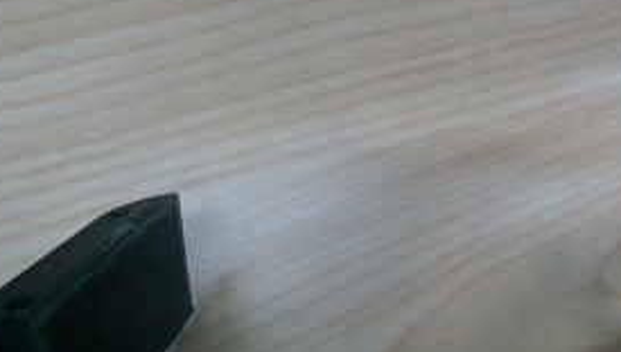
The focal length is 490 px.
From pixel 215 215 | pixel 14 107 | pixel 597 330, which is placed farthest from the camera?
pixel 14 107

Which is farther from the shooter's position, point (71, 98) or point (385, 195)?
point (71, 98)

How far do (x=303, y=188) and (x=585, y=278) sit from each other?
0.215 ft

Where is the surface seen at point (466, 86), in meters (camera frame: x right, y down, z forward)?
(0.041, -0.023, 0.126)

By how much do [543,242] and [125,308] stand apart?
8.3cm

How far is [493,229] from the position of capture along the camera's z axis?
0.105m

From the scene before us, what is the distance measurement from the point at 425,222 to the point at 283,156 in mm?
37

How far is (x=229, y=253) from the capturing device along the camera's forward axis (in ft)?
0.356

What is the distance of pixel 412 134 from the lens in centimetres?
12.0

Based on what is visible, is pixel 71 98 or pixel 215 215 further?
pixel 71 98

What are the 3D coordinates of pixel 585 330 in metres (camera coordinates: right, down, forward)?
(0.056, 0.032, 0.092)

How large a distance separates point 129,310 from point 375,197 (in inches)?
2.28

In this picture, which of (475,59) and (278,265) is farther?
(475,59)

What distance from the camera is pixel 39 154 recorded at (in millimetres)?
126

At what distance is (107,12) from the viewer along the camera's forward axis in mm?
148

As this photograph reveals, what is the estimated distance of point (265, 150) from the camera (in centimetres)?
12.1

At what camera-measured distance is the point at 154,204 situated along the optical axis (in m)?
0.085

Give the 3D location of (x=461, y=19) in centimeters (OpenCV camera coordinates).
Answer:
(4.3, -4.4, 13.7)

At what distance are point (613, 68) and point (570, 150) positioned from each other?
0.031 meters

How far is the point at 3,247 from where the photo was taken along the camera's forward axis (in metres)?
0.115

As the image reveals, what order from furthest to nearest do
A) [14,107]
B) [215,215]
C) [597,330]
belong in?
[14,107]
[215,215]
[597,330]

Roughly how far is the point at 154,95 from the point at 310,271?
63 millimetres

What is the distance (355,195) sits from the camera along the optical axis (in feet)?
0.370
